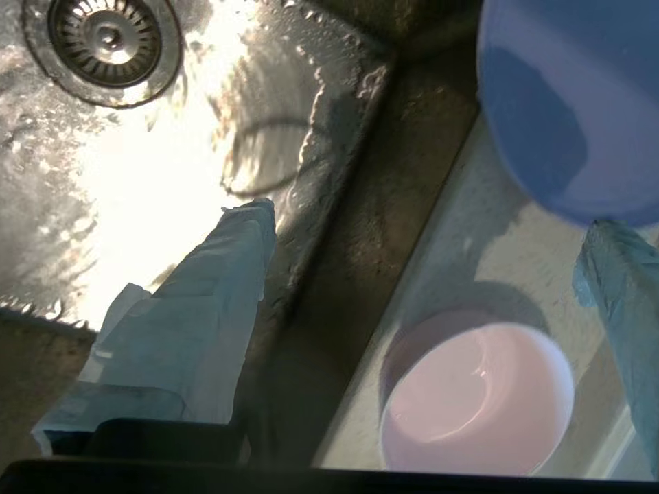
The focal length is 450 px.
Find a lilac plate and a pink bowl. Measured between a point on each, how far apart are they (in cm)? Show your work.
Lilac plate: pixel (633, 103), depth ≈ 26.0 cm
Pink bowl: pixel (479, 401), depth ≈ 30.9 cm
Gap in the image plane ≈ 20.9 cm
Depth gap = 30.9 − 26.0 = 4.9 cm
Distance = √(gap in the image plane² + depth gap²) = √(20.9² + 4.9²) = 21.5 cm
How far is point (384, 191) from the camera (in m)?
0.37
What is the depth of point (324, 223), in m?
0.47
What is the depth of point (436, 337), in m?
0.27
